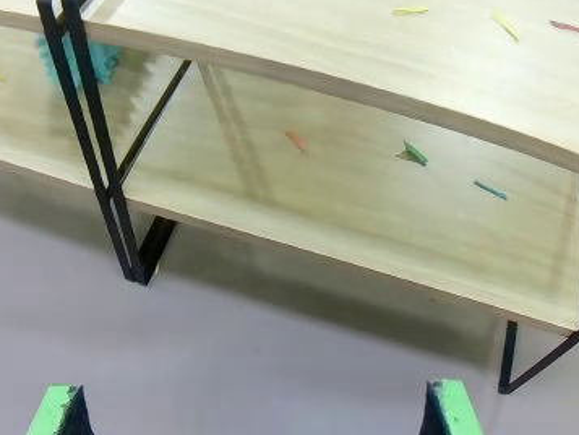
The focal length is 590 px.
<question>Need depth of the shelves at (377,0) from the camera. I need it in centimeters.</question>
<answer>I'd say 34.2 cm.</answer>
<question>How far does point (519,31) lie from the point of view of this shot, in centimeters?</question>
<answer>34.4 cm from the camera.</answer>
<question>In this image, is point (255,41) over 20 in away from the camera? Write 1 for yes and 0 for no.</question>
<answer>0</answer>
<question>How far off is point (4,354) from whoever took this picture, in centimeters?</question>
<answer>About 54.3 cm.</answer>
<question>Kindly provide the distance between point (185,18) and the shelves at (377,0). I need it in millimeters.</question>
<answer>About 117 mm apart.</answer>
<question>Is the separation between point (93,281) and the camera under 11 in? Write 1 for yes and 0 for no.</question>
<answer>0</answer>
